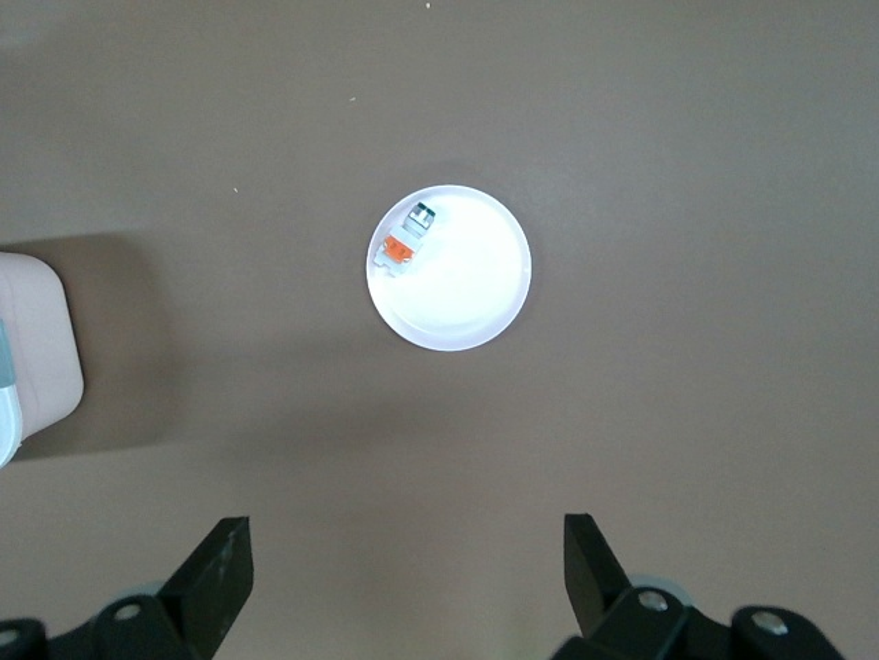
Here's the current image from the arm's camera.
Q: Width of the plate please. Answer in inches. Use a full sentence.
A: The span of the plate from edge to edge is 7.2 inches.
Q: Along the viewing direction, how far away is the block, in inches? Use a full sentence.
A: From where the picture was taken, the block is about 22.8 inches away.
